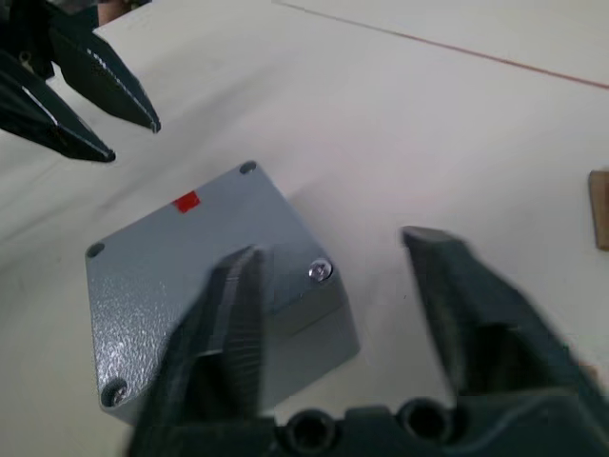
| the spot at (265,262) z distance from camera | 0.11 m. |
| nearer item, the spot at (380,24) vs the spot at (560,345) | The spot at (560,345). |
| depth to the spot at (206,309) | 0.08 m. |
| the spot at (342,385) depth | 0.14 m. |
| depth of the spot at (57,182) | 0.26 m. |
| range to the spot at (84,201) | 0.24 m. |
| Euclidean distance the spot at (84,201) to the spot at (265,262) | 0.19 m. |
